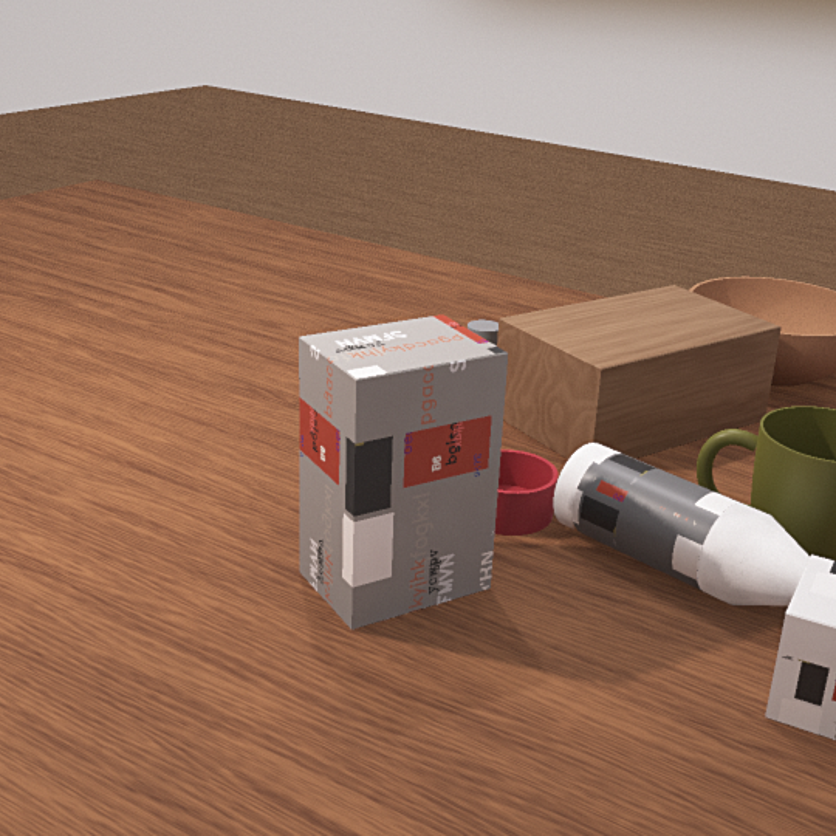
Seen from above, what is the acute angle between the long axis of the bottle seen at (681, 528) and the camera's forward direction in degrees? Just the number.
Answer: 46
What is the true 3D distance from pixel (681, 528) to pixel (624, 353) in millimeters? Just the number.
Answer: 186
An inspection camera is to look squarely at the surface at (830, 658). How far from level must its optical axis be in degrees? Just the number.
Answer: 0
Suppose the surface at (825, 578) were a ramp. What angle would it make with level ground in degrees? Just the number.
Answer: 0
